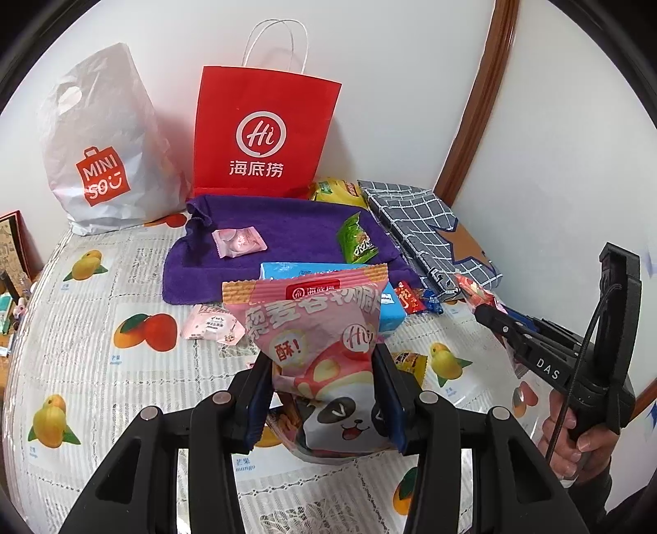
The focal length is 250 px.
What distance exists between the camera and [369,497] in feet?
0.550

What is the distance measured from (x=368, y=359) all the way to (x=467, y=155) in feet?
2.562

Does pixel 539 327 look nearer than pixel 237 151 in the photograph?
Yes

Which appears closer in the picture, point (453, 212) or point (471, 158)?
point (471, 158)

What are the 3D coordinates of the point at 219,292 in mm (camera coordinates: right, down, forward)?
(-124, 8, 279)

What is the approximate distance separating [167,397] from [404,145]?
2.395 feet

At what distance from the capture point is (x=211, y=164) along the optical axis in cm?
36.9

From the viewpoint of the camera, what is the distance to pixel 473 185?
0.624 metres

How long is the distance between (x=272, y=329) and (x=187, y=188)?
18.10 inches

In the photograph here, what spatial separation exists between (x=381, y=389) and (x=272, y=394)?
0.045 metres

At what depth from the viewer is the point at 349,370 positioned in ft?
0.307

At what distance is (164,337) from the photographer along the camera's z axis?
23.4cm

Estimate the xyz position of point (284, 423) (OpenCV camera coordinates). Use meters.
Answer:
(-0.017, 0.061, 0.098)

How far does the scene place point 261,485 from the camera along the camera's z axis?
0.159 meters

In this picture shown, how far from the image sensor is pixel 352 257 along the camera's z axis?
0.397 metres

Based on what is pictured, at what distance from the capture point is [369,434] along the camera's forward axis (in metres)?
0.086

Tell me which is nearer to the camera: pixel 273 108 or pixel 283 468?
pixel 283 468
